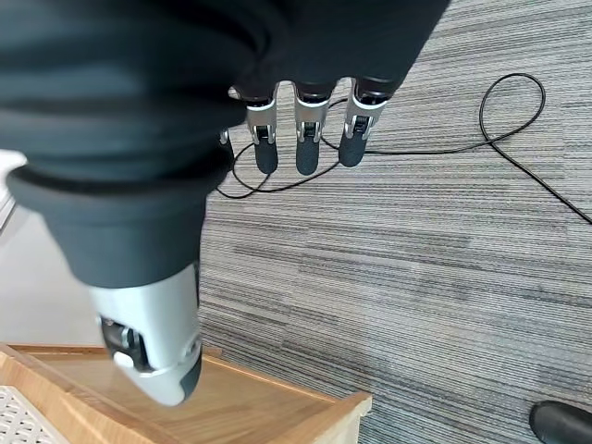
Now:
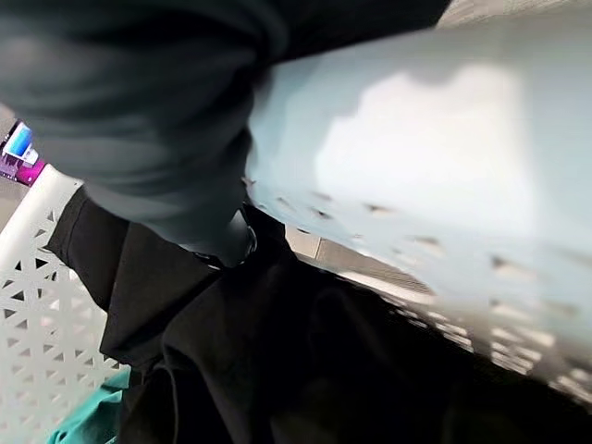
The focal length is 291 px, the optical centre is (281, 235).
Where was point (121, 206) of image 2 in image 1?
moved
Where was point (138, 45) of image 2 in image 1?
moved
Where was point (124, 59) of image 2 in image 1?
moved
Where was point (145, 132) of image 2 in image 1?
moved
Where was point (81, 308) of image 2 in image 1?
out of view
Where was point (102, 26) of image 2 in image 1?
moved
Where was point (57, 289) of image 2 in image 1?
out of view
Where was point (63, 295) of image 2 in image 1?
out of view
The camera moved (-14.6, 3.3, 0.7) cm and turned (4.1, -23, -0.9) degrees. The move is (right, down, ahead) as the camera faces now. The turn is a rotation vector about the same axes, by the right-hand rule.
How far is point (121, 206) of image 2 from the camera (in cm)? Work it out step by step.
Match in image 1: it moved, so can't triangulate
Estimated depth ≈ 6.5 cm
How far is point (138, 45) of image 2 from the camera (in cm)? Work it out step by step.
Match in image 1: it moved, so can't triangulate
Estimated depth ≈ 4.4 cm
